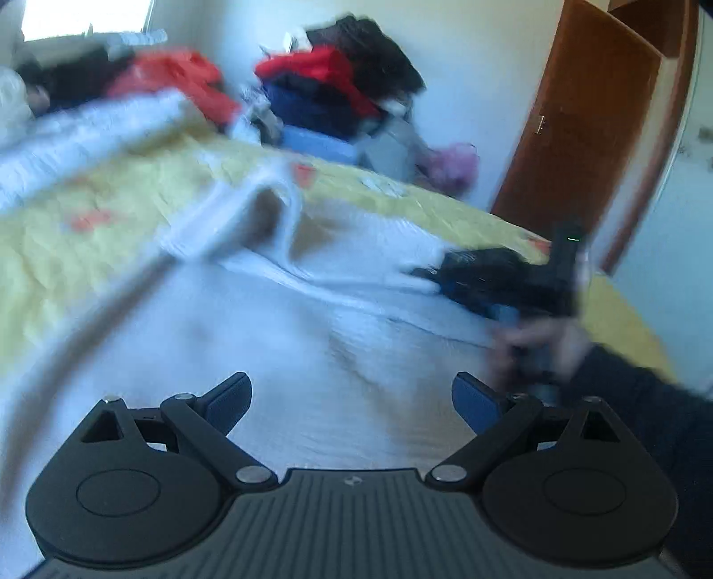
What distance is there between the point at (80, 254) and the brown door at pixel (579, 125)?
Answer:
Approx. 105.0 inches
So how far away from us is the sweater at pixel (312, 339) in this picture?
Answer:
Approx. 10.4 inches
What distance is the point at (80, 254) from the camera at?
Answer:
Approx. 10.3 inches
Tell me how far into the scene the brown door at pixel (579, 125) sits, measured from the camera.
Answer:
Approx. 68.5 inches
For the log: distance between the sweater at pixel (312, 339) and the point at (525, 138)?
Answer:
Approx. 92.1 inches
Let me know the depth of the point at (364, 430).
Answer:
Approx. 8.2 inches
